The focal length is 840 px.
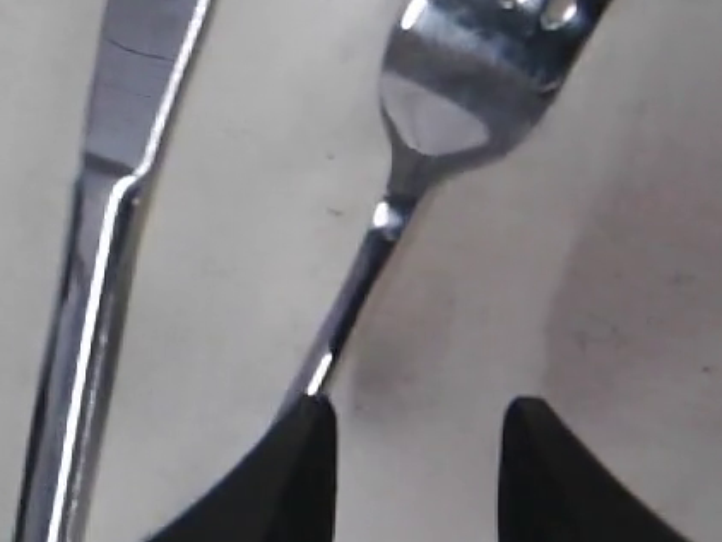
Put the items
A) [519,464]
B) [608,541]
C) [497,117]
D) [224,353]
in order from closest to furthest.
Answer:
[608,541] < [519,464] < [497,117] < [224,353]

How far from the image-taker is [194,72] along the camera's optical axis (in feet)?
0.44

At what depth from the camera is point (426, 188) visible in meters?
0.13

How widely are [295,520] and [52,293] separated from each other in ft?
0.28

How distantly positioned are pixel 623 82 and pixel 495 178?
0.02m

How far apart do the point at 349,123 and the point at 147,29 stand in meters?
0.04

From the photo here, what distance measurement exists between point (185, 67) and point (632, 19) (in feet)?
0.22

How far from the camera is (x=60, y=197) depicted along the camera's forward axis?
0.15 m

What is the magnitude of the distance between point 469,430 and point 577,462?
0.04 m

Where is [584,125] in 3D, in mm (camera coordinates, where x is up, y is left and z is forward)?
(21, -32, 121)

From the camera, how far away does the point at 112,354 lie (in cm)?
15.4

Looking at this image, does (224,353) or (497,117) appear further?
(224,353)

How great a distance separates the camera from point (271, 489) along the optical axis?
88 mm

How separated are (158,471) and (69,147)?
0.200ft

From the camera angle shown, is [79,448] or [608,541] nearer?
[608,541]

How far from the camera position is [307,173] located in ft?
0.44

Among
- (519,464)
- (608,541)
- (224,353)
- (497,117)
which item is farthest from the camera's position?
(224,353)

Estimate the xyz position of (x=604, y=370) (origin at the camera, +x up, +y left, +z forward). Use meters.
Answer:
(-0.016, -0.038, 0.132)

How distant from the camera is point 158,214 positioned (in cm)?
14.3

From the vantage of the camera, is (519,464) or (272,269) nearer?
(519,464)

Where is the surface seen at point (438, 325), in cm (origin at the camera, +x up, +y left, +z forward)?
(-0.9, -1.3, 13.6)

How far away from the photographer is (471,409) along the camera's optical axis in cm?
14.0

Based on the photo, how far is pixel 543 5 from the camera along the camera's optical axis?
0.383 ft
